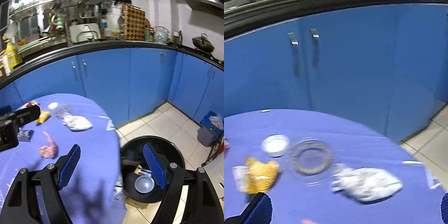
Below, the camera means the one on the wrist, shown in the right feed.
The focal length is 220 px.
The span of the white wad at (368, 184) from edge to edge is 5 cm.
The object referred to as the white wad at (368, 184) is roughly 9 cm long.
